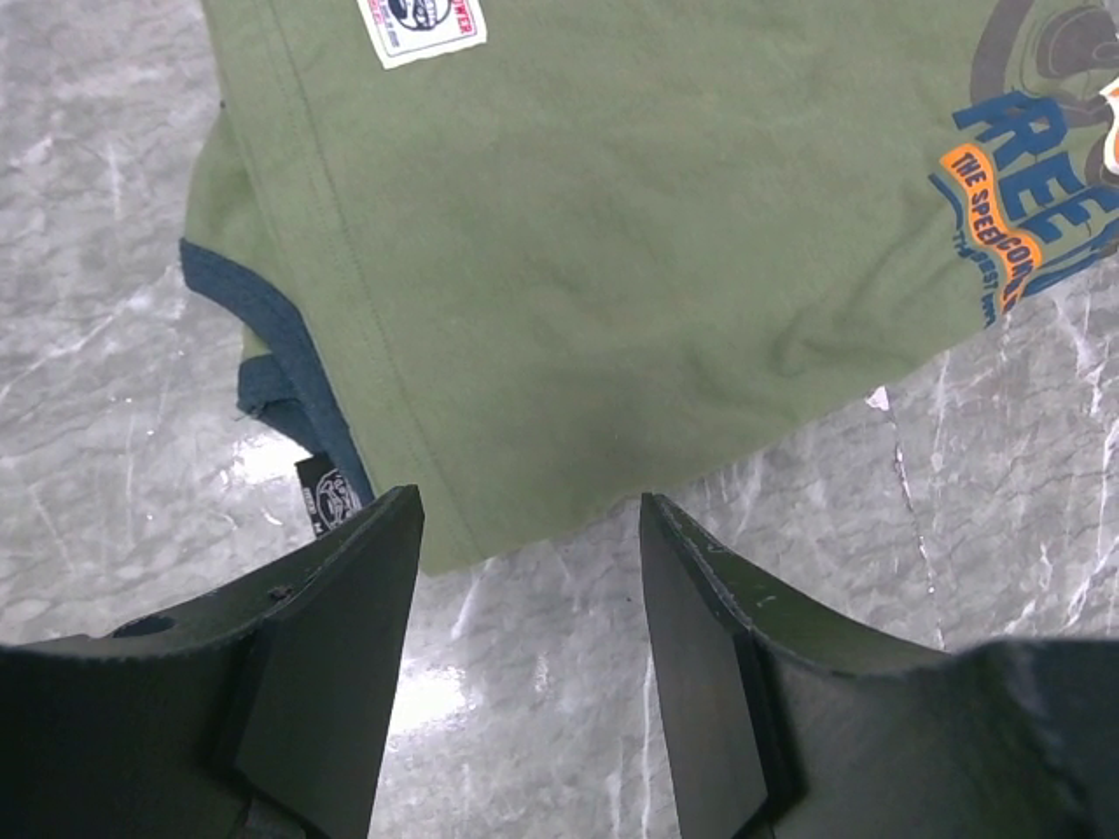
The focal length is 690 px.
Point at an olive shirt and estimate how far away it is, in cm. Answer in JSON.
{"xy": [665, 263], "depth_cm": 25.7}
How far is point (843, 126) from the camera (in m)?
0.259
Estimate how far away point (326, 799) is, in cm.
9.1
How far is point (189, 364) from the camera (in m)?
0.258
